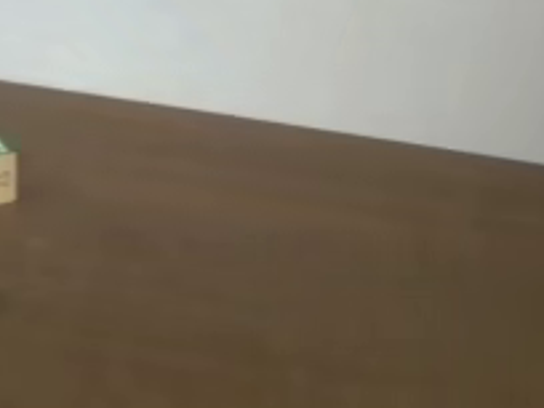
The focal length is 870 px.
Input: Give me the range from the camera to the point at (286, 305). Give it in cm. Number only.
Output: 43.6
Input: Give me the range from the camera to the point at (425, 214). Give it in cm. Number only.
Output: 54.6
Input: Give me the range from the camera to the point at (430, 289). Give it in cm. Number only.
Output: 47.1
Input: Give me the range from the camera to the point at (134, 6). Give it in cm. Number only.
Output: 60.2
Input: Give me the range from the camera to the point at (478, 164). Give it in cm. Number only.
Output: 62.5
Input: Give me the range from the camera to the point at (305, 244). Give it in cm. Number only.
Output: 49.2
